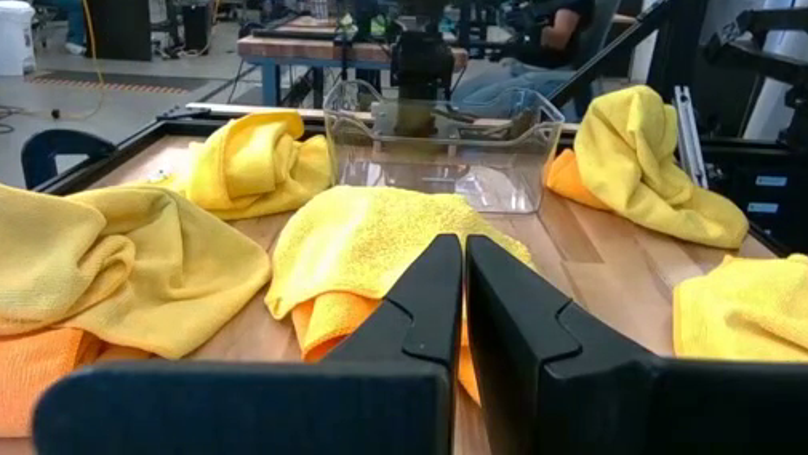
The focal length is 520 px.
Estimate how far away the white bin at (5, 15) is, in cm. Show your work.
True size ≈ 52.3 cm
Opposite edges: (4, 0), (4, 74)
Apparent size = 74 - 0 = 74 px
Distance from the camera = focal length × true size / apparent size = 520 × 52.3 / 74 = 367.5 cm
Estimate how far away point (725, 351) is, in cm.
32.6
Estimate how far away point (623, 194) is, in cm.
52.8
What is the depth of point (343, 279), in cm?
33.8
